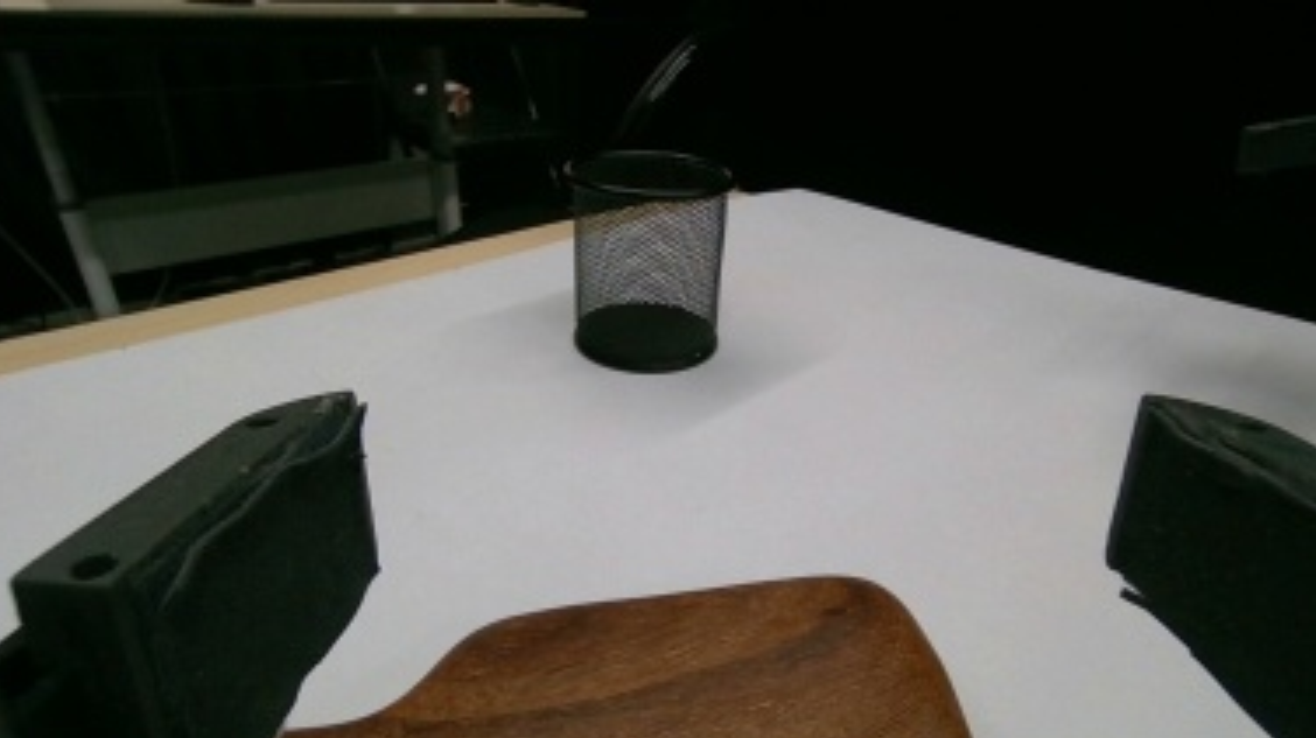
**Measure longest side of the cup. Reply in plain English.**
At its longest, the cup measures roughly 12.5 centimetres.

**width of the cup? Reply in plain English.**
In reality, the cup is 7.7 centimetres wide.

**Camera distance of the cup? Reply in plain English.**
The depth at the cup is 35.7 centimetres.

